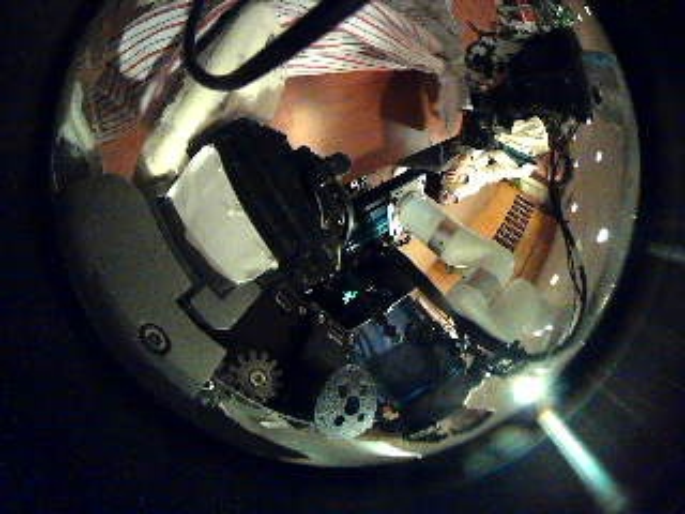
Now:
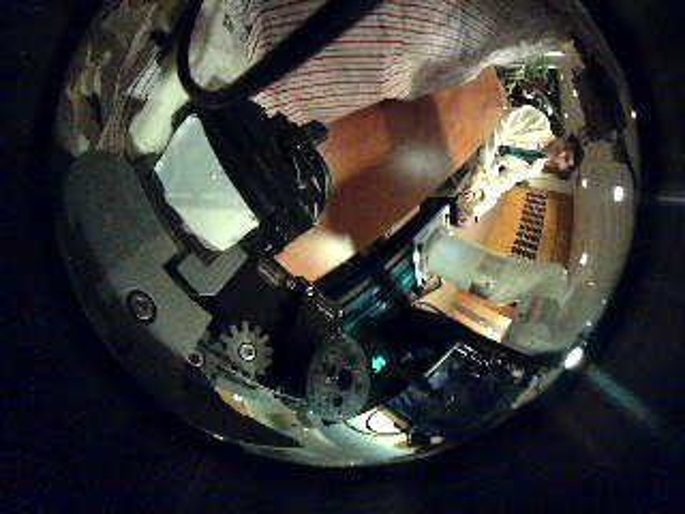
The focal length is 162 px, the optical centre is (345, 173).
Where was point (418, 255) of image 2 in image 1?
[392, 208]
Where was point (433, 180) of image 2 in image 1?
[409, 148]
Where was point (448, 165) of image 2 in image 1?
[425, 140]
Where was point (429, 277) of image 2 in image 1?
[400, 230]
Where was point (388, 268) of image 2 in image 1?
[366, 211]
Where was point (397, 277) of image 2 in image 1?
[372, 221]
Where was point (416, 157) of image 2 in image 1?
[398, 128]
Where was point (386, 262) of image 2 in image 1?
[366, 205]
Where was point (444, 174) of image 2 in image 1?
[420, 146]
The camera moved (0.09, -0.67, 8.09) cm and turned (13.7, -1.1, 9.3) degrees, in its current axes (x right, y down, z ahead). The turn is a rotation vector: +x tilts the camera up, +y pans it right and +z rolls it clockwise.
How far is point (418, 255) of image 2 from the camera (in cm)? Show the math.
Match in image 1: (392, 208)
Lens distortion: too large to triangulate
Estimated depth: about 28.8 cm
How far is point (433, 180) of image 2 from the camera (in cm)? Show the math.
Match in image 1: (409, 148)
Lens distortion: too large to triangulate
Estimated depth: about 19.8 cm
